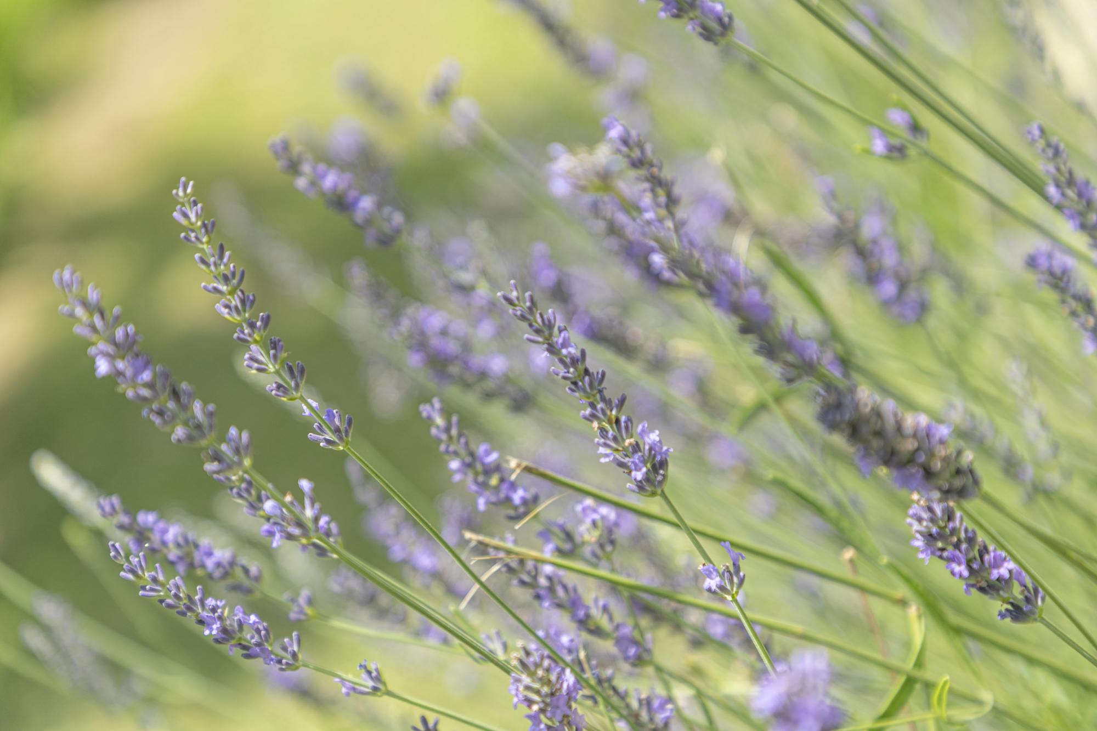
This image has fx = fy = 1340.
Tell me the distance between the green stem @ (x=733, y=615) and the dense purple flower head @ (x=595, y=401). Reply in plain English.
The dense purple flower head @ (x=595, y=401) lies at a distance from the green stem @ (x=733, y=615) of about 58 mm.
Which one is closer to the lens, the slender flower stalk @ (x=295, y=380) or point (x=444, y=356), in this image? Reply in plain English.
Comparing how far the slender flower stalk @ (x=295, y=380) and point (x=444, y=356) are from the camera, the nearer is the slender flower stalk @ (x=295, y=380).
Camera-to-green stem @ (x=733, y=615) range? Reply in plain English.
The green stem @ (x=733, y=615) has a depth from the camera of 291 mm.
Give the depth of point (x=832, y=404) relative to the camera. Reply in plain English.
Seen from the camera, point (x=832, y=404) lies at a depth of 279 mm.
Would you say the dense purple flower head @ (x=595, y=401) sits under 590 mm away from the camera?
Yes
is the camera less than 100 mm away from point (x=215, y=619)
No
Report the depth value at point (x=210, y=564). Reply in plain English.
The camera sees point (x=210, y=564) at a depth of 322 mm.
